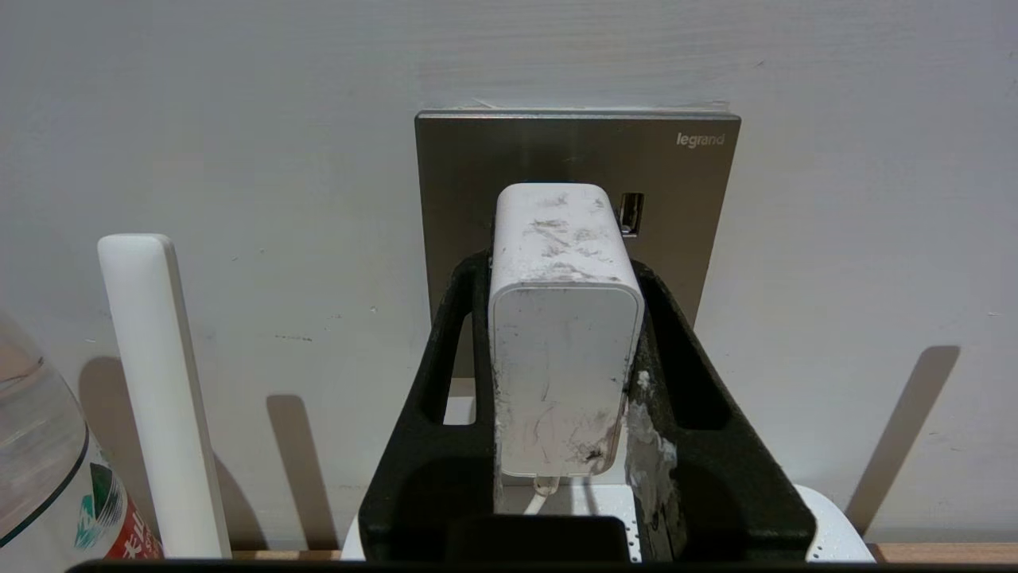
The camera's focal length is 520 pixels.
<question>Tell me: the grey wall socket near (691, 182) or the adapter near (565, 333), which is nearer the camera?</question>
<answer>The adapter sits closer.</answer>
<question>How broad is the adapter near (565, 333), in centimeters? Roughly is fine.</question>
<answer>Somewhere near 3 cm.</answer>
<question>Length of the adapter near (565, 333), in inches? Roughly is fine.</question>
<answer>Around 3 in, longest side.</answer>
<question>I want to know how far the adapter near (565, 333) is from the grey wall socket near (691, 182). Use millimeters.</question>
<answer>The distance is about 75 mm.</answer>
